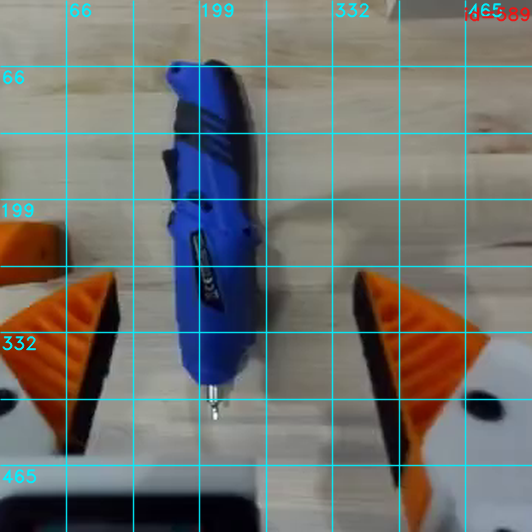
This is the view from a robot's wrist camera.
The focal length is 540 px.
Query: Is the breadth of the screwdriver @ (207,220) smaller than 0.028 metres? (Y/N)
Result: N
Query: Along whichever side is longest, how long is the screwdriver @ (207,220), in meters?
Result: 0.214
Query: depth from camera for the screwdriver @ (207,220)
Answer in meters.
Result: 0.327
